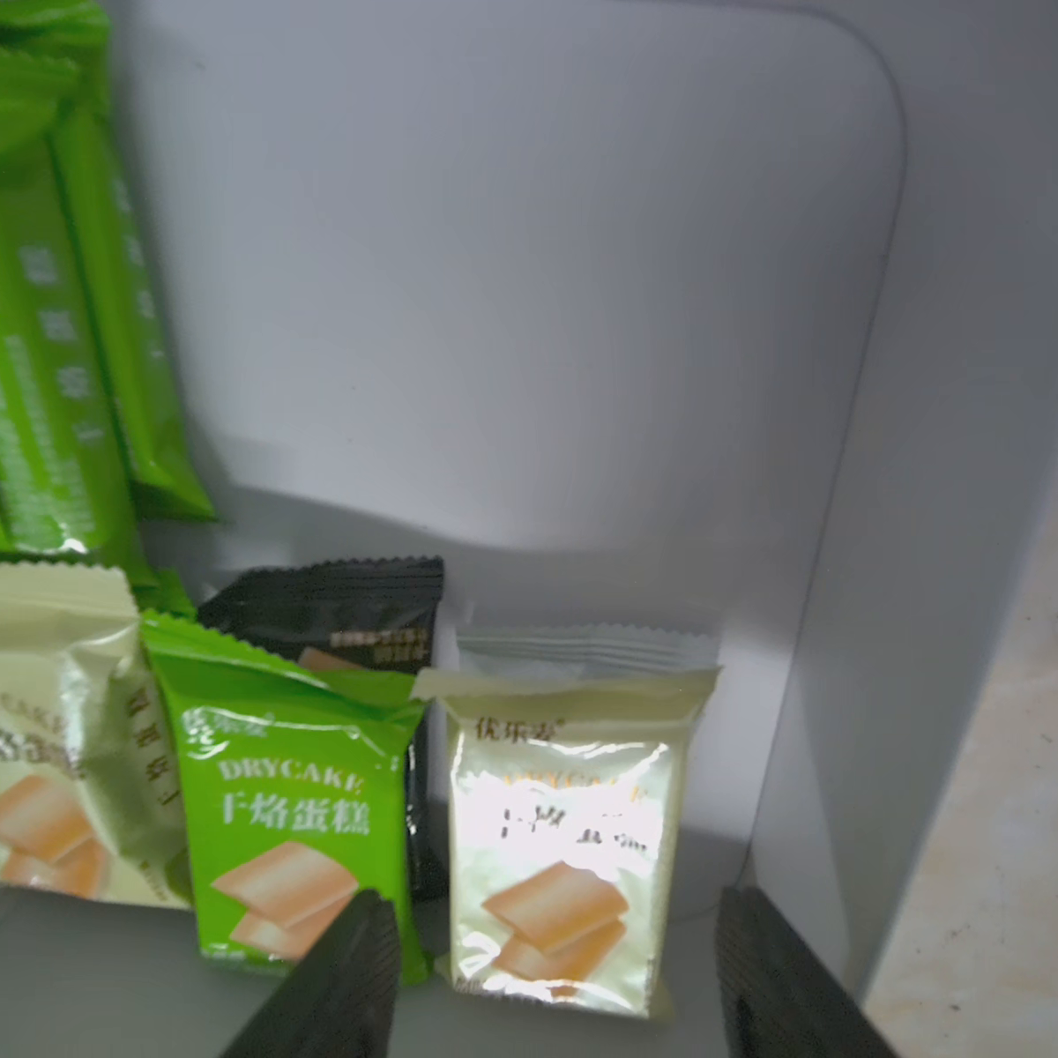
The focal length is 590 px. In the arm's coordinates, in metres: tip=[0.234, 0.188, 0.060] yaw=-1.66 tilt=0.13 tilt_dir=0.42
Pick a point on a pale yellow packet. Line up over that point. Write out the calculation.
Pale yellow packet: at (561, 804)
Going straight down, the gripper lands at: (569, 829)
Gap right in the image ≈ -0.001 m
Gap up in the image ≈ 0.005 m
Image right, in the arm's axes = (cos(yaw), sin(yaw)) = (cos(-1.66), sin(-1.66)) = (-0.089, -0.996)
Image up, in the arm's axes = (-sin(yaw), cos(yaw)) = (0.996, -0.089)
Move = gap right × image right + gap up × image up = -0.001 × (-0.089, -0.996) + 0.005 × (0.996, -0.089) = (0.005, 0.001) m
Goal = tip + move = (0.234, 0.188) + (0.005, 0.001) = (0.239, 0.189) m
Distance to move = √(0.005² + 0.001²) = 0.005 m
Lined up to begin with (within 0.02 m)? 0.005 < 0.02, so yes
